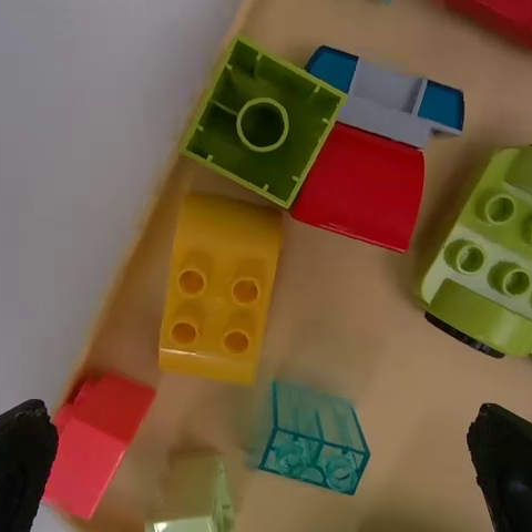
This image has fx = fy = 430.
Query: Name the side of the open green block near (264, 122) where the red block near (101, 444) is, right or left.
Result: left
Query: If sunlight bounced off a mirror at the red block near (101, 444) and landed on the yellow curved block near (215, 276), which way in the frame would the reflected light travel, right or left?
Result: right
